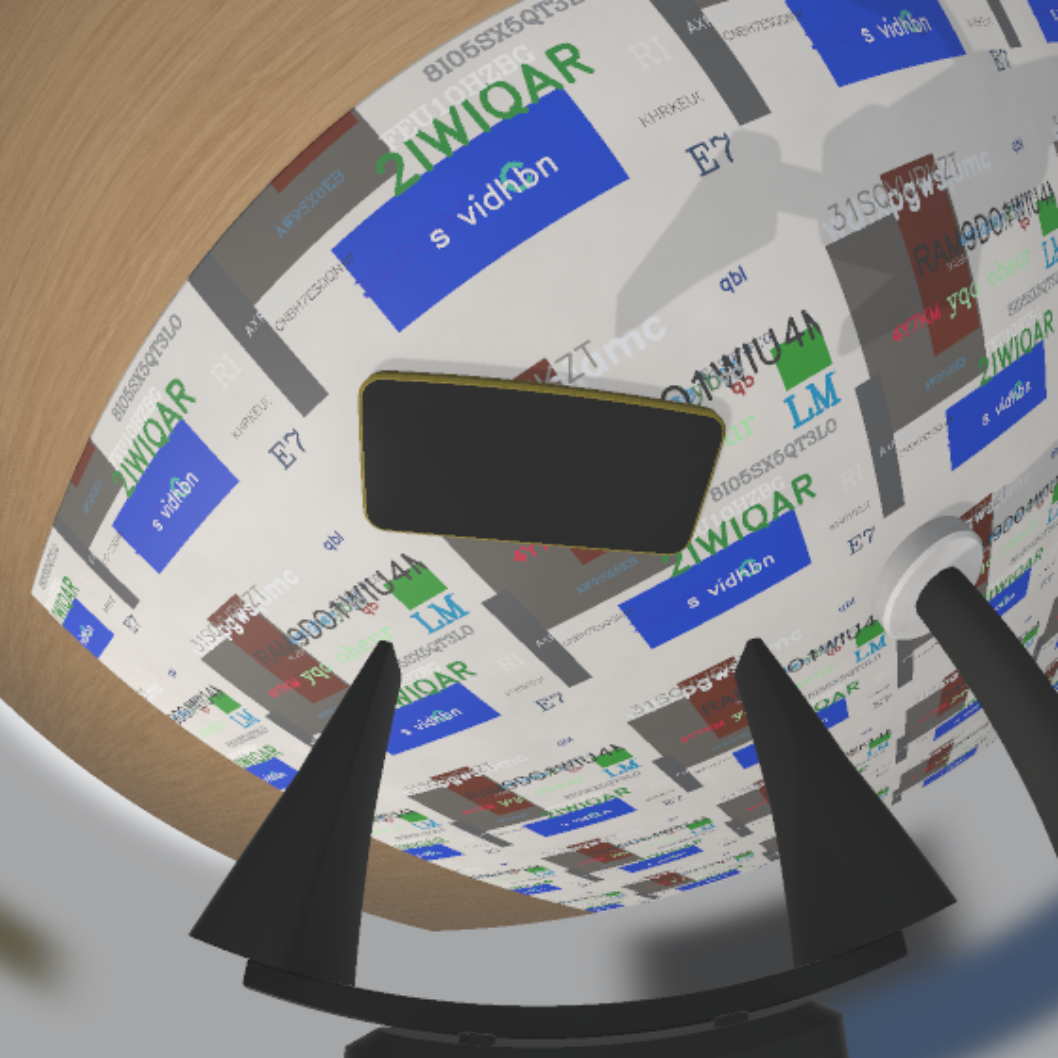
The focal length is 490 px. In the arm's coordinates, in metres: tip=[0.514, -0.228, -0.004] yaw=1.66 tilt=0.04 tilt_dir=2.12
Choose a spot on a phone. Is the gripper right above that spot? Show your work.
Phone: pixel (533, 461)
Where the gripper would land: (551, 485)
Error right in the image ≈ -0.007 m
Error up in the image ≈ 0.011 m
Image right, in the arm's axes = (cos(yaw), sin(yaw)) = (cos(1.66), sin(1.66)) = (-0.089, 0.996)
Image up, in the arm's axes = (-sin(yaw), cos(yaw)) = (-0.996, -0.089)
Move = error right * image right + error up * image up = -0.007 * (-0.089, 0.996) + 0.011 * (-0.996, -0.089) = (-0.010, -0.008) m
New position = tip + move = (0.514, -0.228) + (-0.010, -0.008) = (0.504, -0.236) m
Length of the move = sqrt((-0.010)^2 + (-0.008)^2) = 0.013 m
Lined up (within 0.02 m)? 0.013 < 0.02, so yes
